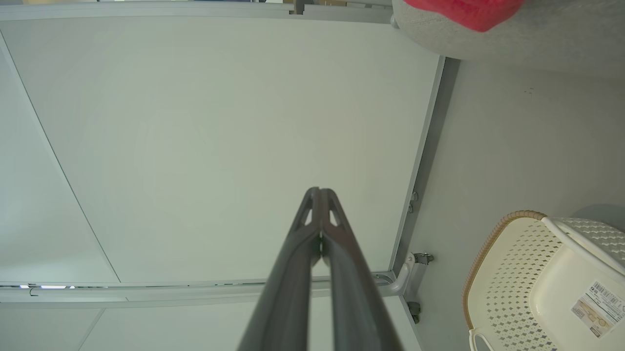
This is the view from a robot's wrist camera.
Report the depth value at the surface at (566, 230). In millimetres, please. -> I'd say 297 mm.
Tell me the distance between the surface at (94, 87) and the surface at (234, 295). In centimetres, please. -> Best guess: 81.8 cm.
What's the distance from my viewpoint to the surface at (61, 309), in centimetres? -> Around 82.0 cm.
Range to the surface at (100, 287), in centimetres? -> It's roughly 95.1 cm from the lens.
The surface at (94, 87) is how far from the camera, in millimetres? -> I'd say 650 mm.
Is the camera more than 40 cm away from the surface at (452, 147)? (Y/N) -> Y
